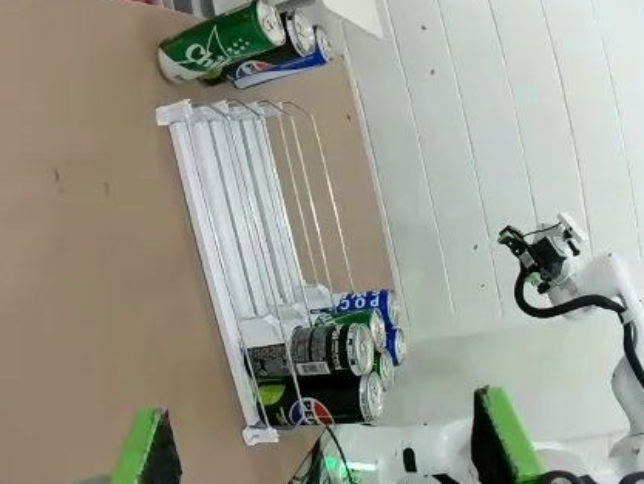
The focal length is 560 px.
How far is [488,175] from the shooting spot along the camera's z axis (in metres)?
2.050

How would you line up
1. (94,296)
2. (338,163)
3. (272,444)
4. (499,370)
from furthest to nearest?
(499,370) → (338,163) → (272,444) → (94,296)

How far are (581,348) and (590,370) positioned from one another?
0.338 ft

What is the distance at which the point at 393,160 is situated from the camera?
2.160 meters

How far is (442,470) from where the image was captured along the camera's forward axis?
1.078 meters

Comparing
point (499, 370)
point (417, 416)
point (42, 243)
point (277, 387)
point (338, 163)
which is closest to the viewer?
point (42, 243)

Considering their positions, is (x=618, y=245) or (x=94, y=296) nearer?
(x=94, y=296)

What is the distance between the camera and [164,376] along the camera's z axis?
1.638 ft

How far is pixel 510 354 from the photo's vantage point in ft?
6.919

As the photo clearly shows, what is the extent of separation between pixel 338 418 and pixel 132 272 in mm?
265

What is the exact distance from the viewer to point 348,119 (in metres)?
1.133

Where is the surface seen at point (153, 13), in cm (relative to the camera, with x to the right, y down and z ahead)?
(-18.6, -25.0, 56.1)

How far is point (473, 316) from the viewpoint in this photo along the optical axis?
2154 millimetres

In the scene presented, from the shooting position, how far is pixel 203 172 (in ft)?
1.978

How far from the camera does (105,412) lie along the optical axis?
0.420 m

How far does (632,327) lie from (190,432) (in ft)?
2.820

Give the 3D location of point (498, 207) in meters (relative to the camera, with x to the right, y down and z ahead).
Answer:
(0.671, -0.129, 2.057)

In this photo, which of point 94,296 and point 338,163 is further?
point 338,163

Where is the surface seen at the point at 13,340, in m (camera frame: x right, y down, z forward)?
(-0.218, 0.070, 0.349)

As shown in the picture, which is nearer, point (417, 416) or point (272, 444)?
point (272, 444)

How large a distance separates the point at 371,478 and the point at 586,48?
169.3 cm

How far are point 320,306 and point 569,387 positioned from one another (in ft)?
5.611

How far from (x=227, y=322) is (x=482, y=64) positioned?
5.683ft
